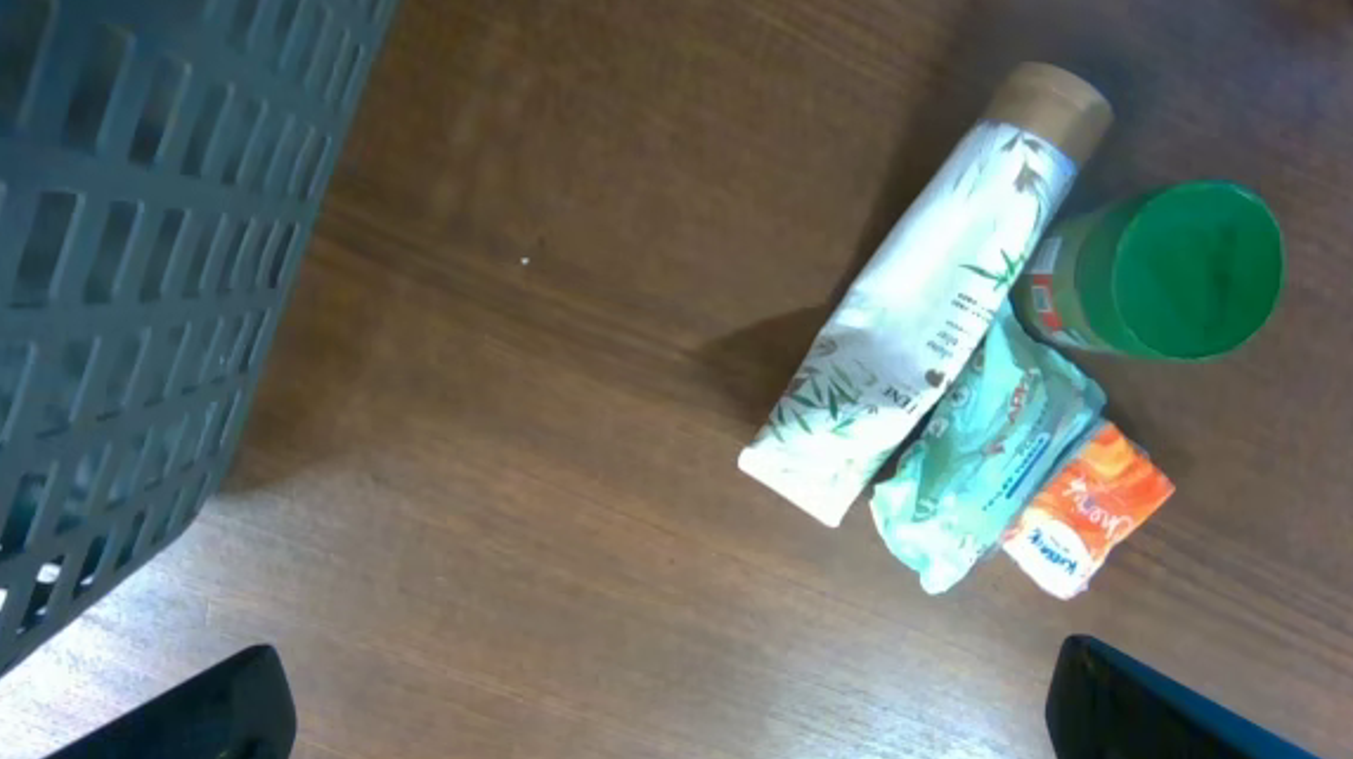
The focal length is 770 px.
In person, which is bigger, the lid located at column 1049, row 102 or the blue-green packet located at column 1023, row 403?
the blue-green packet

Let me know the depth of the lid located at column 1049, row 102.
306 mm

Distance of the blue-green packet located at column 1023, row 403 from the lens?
330 mm

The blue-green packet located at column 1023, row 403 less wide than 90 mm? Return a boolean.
true

